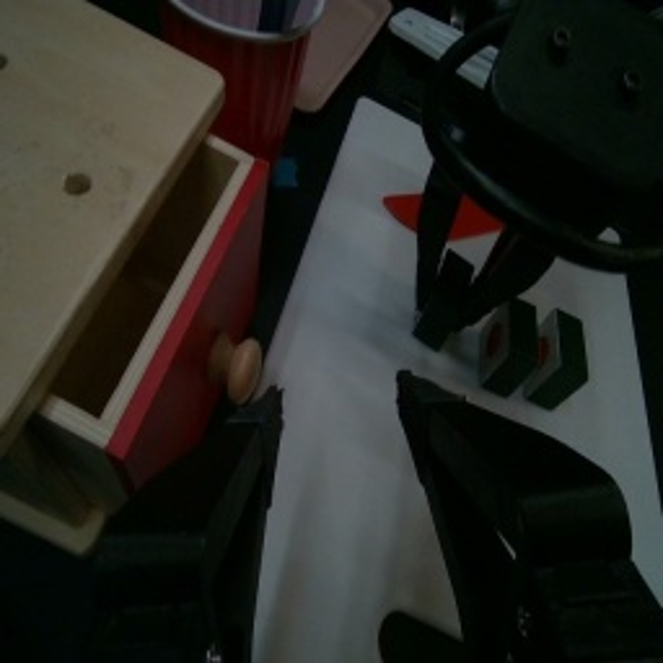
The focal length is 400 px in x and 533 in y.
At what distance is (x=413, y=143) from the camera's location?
35.8cm

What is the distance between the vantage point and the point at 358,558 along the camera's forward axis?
20.2 centimetres

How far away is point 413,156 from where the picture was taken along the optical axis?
35.0 centimetres

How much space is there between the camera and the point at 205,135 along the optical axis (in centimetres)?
16.5

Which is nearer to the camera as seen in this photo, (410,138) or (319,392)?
(319,392)

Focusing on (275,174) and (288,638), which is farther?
(275,174)

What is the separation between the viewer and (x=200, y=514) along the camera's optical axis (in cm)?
7.5

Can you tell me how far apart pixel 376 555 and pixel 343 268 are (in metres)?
0.142

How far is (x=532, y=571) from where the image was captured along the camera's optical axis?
0.233ft

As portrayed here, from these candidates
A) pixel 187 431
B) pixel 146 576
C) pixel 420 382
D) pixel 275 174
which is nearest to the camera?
pixel 146 576

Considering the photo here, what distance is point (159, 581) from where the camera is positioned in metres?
0.068

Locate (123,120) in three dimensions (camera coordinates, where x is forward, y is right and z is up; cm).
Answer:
(14.3, -7.6, 5.8)

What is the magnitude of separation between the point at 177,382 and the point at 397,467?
0.137 m

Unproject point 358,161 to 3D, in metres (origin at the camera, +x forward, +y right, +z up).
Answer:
(0.331, 0.021, 0.107)

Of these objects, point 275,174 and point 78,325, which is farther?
point 275,174

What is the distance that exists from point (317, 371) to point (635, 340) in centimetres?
27.0

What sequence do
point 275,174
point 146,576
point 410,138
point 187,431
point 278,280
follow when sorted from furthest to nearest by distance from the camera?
1. point 410,138
2. point 275,174
3. point 278,280
4. point 187,431
5. point 146,576

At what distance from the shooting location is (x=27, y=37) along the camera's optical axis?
149 millimetres

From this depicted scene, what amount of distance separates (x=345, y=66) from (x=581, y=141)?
0.978 feet

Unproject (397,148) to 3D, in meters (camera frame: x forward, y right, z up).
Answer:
(0.350, 0.056, 0.121)

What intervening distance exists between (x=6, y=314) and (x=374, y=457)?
173mm

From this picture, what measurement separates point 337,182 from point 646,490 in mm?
268

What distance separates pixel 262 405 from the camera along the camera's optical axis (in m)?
0.125
